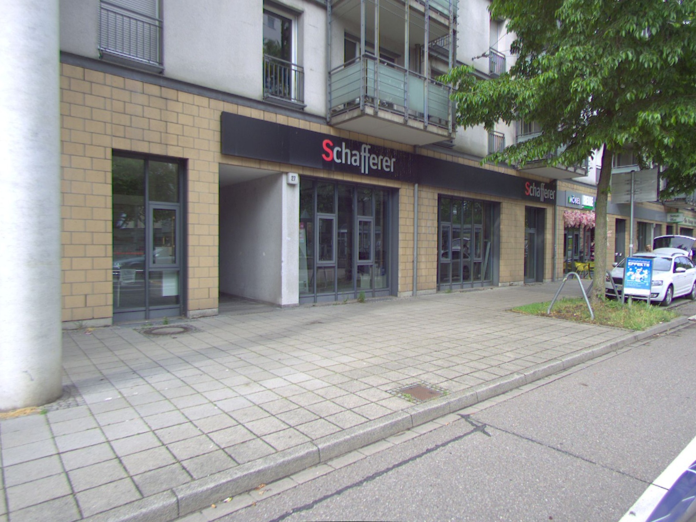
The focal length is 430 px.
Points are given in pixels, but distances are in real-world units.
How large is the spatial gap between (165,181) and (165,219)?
83 cm

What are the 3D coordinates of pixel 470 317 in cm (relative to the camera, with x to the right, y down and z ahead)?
(250, 112, 879)

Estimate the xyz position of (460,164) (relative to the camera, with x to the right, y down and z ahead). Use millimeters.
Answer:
(3522, -2899, 13439)

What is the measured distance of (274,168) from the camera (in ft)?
30.9

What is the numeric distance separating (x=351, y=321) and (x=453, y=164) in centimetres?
707

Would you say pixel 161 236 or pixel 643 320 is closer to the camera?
pixel 643 320

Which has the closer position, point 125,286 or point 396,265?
point 125,286

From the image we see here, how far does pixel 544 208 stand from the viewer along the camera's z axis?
1769cm

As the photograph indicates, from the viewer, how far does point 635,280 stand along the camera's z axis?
10458mm

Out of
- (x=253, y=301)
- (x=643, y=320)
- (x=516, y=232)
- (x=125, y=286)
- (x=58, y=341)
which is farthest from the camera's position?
(x=516, y=232)

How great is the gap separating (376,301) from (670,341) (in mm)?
5968

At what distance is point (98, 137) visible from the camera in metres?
7.28

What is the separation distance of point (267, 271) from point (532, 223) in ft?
43.5

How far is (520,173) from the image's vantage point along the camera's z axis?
52.6 feet

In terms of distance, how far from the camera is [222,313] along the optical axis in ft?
29.1

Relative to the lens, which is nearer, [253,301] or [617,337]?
[617,337]

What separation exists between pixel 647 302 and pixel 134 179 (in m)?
13.4

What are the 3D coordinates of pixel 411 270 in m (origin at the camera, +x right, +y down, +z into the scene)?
(1.83, 0.26, 12.37)

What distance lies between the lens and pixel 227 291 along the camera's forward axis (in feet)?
39.4

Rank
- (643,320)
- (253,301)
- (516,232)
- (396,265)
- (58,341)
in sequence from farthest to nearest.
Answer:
(516,232) → (396,265) → (253,301) → (643,320) → (58,341)

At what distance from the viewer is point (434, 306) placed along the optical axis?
10359mm

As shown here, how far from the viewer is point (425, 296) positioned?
12.2 m

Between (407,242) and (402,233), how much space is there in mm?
318
